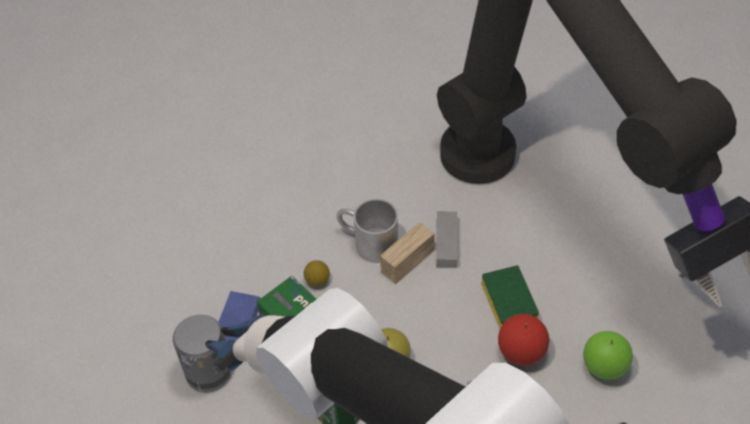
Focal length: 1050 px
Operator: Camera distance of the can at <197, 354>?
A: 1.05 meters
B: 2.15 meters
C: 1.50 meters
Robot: C: 1.50 meters
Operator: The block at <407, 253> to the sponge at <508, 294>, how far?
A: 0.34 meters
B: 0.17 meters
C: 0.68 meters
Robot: B: 0.17 meters
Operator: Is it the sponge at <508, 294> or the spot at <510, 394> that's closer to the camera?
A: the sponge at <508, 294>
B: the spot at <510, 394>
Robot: B: the spot at <510, 394>
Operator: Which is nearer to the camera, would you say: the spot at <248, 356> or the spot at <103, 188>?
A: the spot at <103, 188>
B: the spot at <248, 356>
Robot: B: the spot at <248, 356>
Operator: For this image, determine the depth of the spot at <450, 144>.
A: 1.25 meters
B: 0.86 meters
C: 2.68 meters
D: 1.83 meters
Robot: D: 1.83 meters
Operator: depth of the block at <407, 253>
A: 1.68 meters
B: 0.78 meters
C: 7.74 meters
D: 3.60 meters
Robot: A: 1.68 meters
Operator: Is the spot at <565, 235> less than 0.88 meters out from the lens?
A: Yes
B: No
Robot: B: No
